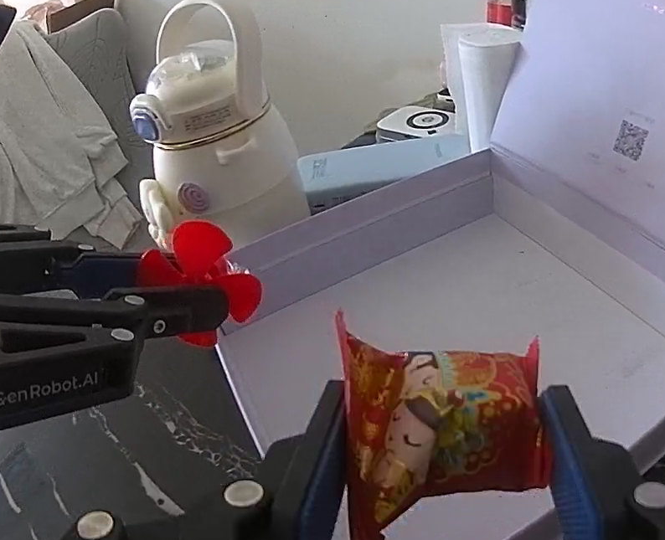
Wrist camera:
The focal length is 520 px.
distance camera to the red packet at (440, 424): 10.5 centimeters
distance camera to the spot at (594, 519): 6.3 centimeters
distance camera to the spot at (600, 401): 23.2 centimeters
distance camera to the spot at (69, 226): 85.8 centimeters
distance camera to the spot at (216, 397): 30.2 centimeters
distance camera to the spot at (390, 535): 21.2 centimeters
